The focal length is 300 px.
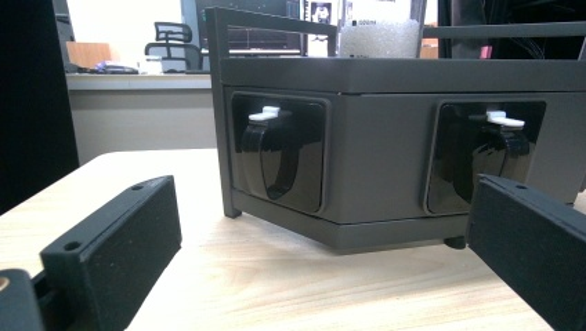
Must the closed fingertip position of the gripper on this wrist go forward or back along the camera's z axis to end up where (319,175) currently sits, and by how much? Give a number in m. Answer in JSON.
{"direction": "forward", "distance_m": 0.041}

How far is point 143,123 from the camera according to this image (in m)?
1.51

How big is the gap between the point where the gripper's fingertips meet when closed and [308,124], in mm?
46

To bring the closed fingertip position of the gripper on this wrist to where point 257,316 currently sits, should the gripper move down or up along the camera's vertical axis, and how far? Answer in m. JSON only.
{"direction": "down", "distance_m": 0.059}

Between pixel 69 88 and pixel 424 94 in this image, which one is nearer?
pixel 424 94

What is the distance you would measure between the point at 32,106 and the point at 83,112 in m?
0.50

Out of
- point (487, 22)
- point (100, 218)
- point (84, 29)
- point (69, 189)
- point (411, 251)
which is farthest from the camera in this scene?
point (84, 29)

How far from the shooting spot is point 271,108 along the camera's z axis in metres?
0.16

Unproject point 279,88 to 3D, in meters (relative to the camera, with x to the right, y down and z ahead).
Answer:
(-0.007, -0.040, 0.157)

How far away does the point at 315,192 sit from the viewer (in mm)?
159

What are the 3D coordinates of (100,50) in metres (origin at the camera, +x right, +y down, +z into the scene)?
(-2.130, -1.283, 3.295)

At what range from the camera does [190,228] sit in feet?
0.67

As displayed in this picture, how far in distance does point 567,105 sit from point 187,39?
2.74 metres

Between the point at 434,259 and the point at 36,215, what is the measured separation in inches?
10.86

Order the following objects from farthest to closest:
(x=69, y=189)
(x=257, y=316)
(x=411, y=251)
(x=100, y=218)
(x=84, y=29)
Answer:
(x=84, y=29) → (x=69, y=189) → (x=411, y=251) → (x=257, y=316) → (x=100, y=218)

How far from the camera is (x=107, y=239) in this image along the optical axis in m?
0.06

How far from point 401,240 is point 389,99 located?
0.08 m

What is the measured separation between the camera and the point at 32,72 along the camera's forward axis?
0.94 meters

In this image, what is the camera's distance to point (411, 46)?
160 millimetres

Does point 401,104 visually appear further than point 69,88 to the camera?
No

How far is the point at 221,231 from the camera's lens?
0.20 m

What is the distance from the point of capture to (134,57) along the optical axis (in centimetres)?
331.1

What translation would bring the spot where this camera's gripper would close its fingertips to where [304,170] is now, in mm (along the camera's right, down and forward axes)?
(-3, -5, 46)

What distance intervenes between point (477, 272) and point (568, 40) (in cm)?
159.3

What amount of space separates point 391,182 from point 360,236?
0.110ft

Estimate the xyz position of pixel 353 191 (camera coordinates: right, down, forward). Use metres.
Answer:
(0.031, 0.013, 0.153)

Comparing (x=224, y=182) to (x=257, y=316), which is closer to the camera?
(x=257, y=316)
